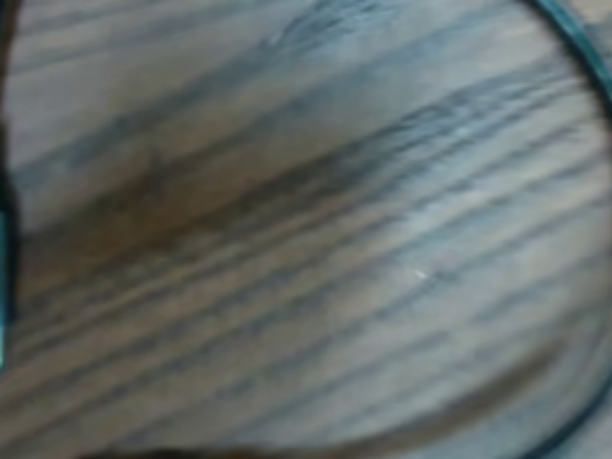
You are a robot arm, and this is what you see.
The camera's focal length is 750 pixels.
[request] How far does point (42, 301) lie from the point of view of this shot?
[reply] 5.9 inches
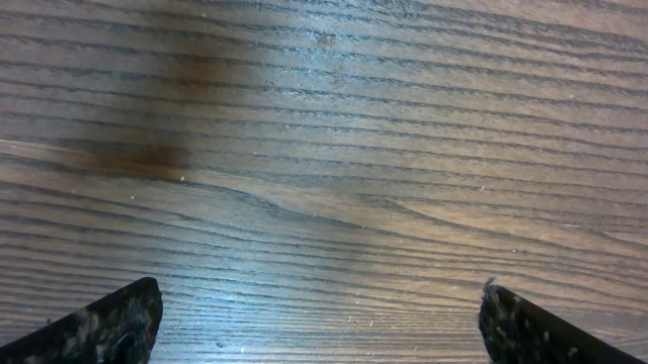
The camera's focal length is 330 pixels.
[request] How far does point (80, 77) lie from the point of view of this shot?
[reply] 4.3 inches
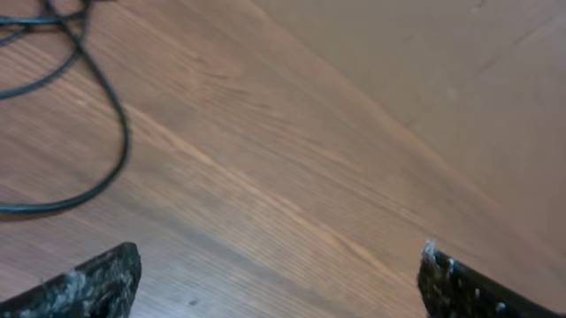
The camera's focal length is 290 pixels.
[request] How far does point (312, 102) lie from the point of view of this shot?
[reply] 16.7 inches
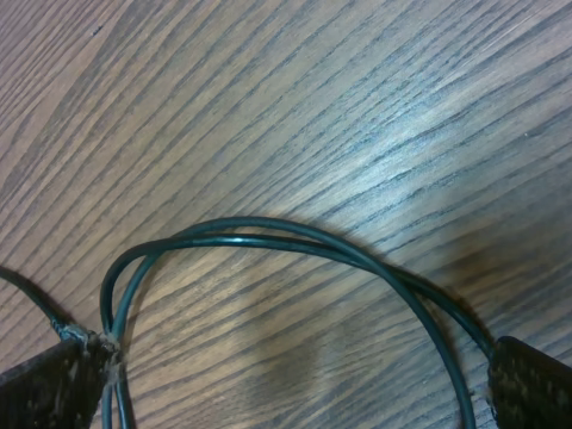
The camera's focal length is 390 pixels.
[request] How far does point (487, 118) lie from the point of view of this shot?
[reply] 5.0 inches
